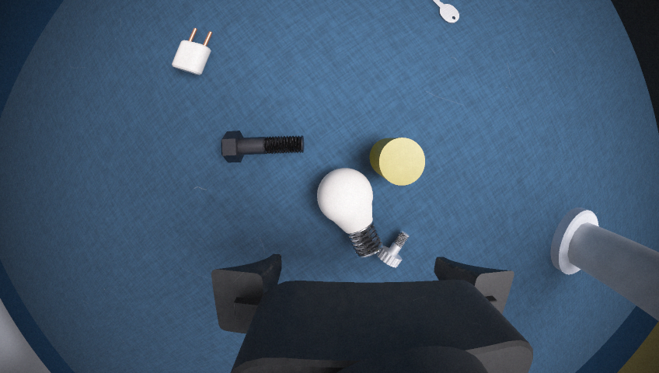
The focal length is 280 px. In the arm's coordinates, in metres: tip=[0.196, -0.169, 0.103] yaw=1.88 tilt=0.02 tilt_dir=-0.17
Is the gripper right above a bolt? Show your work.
Bolt: at (392, 252)
Going straight down, the gripper lands at: (353, 232)
Gap right in the image ≈ 0.040 m
Gap up in the image ≈ -0.025 m
Image right, in the arm's axes = (cos(yaw), sin(yaw)) = (cos(1.88), sin(1.88)) = (-0.304, 0.953)
Image up, in the arm's axes = (-sin(yaw), cos(yaw)) = (-0.953, -0.304)
Move = gap right * image right + gap up * image up = 0.040 * (-0.304, 0.953) + (-0.025) * (-0.953, -0.304) = (0.012, 0.046) m
New position = tip + move = (0.196, -0.169) + (0.012, 0.046) = (0.208, -0.123) m
Distance to move = sqrt(0.012^2 + 0.046^2) = 0.048 m
Lined up (within 0.02 m)? 0.048 >= 0.02, so no
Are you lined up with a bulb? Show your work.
Bulb: at (350, 208)
Going straight down, the gripper lands at: (353, 232)
Gap right in the image ≈ -0.005 m
Gap up in the image ≈ 0.024 m
Image right, in the arm's axes = (cos(yaw), sin(yaw)) = (cos(1.88), sin(1.88)) = (-0.304, 0.953)
Image up, in the arm's axes = (-sin(yaw), cos(yaw)) = (-0.953, -0.304)
Move = gap right * image right + gap up * image up = -0.005 * (-0.304, 0.953) + 0.024 * (-0.953, -0.304) = (-0.021, -0.012) m
New position = tip + move = (0.196, -0.169) + (-0.021, -0.012) = (0.175, -0.181) m
Distance to move = sqrt((-0.021)^2 + (-0.012)^2) = 0.024 m
Lined up (within 0.02 m)? 0.024 >= 0.02, so no
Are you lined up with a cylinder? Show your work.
Cylinder: at (398, 160)
Going straight down, the gripper lands at: (353, 232)
Gap right in the image ≈ 0.029 m
Gap up in the image ≈ 0.063 m
Image right, in the arm's axes = (cos(yaw), sin(yaw)) = (cos(1.88), sin(1.88)) = (-0.304, 0.953)
Image up, in the arm's axes = (-sin(yaw), cos(yaw)) = (-0.953, -0.304)
Move = gap right * image right + gap up * image up = 0.029 * (-0.304, 0.953) + 0.063 * (-0.953, -0.304) = (-0.069, 0.008) m
New position = tip + move = (0.196, -0.169) + (-0.069, 0.008) = (0.127, -0.161) m
Distance to move = sqrt((-0.069)^2 + 0.008^2) = 0.069 m
Lined up (within 0.02 m)? 0.069 >= 0.02, so no
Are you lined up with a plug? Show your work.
Plug: at (192, 54)
Going straight down, the gripper lands at: (353, 232)
Gap right in the image ≈ -0.154 m
Gap up in the image ≈ 0.154 m
Image right, in the arm's axes = (cos(yaw), sin(yaw)) = (cos(1.88), sin(1.88)) = (-0.304, 0.953)
Image up, in the arm's axes = (-sin(yaw), cos(yaw)) = (-0.953, -0.304)
Move = gap right * image right + gap up * image up = -0.154 * (-0.304, 0.953) + 0.154 * (-0.953, -0.304) = (-0.100, -0.194) m
New position = tip + move = (0.196, -0.169) + (-0.100, -0.194) = (0.096, -0.363) m
Distance to move = sqrt((-0.100)^2 + (-0.194)^2) = 0.218 m
Lined up (within 0.02 m)? 0.218 >= 0.02, so no
